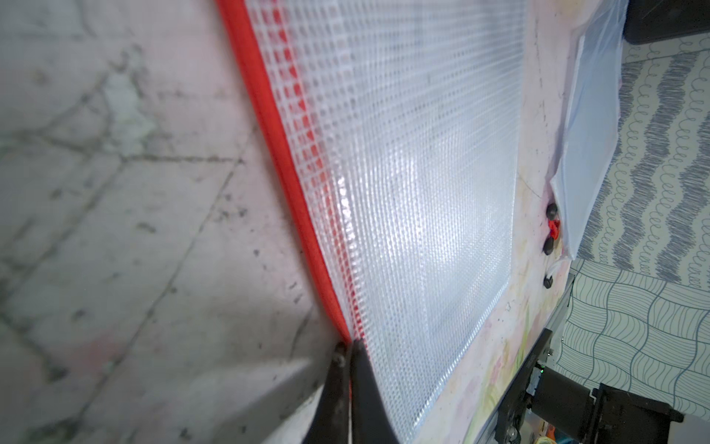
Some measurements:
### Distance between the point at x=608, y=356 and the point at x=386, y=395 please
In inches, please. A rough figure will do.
27

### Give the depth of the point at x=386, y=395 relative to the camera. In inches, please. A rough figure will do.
5

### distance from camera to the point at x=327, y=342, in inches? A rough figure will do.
3

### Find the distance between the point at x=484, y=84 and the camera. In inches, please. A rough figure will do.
4

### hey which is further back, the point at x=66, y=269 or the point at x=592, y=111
point at x=592, y=111

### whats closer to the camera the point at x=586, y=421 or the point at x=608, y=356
point at x=586, y=421

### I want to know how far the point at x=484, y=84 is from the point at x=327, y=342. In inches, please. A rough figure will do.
5

